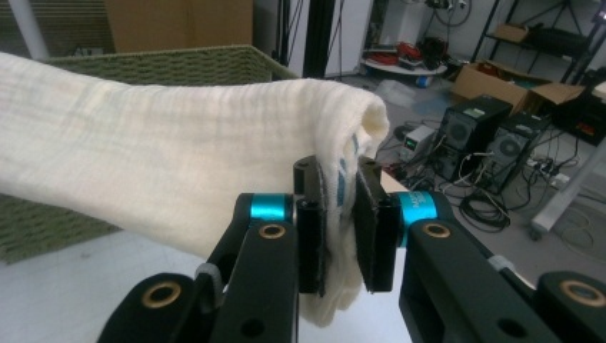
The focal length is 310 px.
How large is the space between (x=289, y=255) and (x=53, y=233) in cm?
36.3

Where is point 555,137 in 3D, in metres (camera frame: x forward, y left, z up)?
(2.098, -1.720, 0.225)

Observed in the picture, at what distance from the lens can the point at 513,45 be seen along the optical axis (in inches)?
105.07

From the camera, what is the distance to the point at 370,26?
2719 millimetres

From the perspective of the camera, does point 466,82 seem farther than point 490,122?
Yes

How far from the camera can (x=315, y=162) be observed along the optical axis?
101 mm

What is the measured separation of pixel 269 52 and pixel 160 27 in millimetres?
872

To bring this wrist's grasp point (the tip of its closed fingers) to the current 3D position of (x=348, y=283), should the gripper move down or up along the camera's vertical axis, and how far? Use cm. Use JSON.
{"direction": "down", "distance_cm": 2.8}

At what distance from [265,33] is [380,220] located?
2457 millimetres

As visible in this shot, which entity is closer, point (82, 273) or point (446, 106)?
point (82, 273)

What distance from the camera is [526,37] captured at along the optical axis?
7.953ft

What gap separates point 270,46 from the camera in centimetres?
228.9

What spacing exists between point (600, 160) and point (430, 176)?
700mm

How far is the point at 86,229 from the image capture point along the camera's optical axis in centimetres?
33.4

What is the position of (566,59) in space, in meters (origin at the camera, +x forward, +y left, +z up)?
(2.266, -1.939, 0.820)

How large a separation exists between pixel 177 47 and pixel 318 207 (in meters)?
1.897

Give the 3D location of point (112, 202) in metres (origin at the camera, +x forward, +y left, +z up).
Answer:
(0.155, 0.096, -0.016)

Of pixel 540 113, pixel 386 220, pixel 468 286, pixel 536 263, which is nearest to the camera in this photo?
pixel 468 286

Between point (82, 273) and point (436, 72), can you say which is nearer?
point (82, 273)

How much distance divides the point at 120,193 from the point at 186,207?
0.036 meters

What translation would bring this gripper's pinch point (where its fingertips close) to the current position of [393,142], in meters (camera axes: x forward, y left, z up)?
(1.805, -0.553, 0.184)

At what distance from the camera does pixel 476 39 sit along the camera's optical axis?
278.7 cm

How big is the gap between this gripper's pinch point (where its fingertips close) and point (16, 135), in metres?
0.174

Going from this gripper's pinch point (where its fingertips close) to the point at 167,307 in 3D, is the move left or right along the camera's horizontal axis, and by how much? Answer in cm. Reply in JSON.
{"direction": "left", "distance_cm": 3.0}

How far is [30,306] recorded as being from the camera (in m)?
0.279

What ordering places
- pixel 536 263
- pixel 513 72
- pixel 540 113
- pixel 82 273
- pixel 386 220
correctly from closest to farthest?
pixel 386 220 < pixel 82 273 < pixel 536 263 < pixel 540 113 < pixel 513 72

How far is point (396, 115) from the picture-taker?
2.257 m
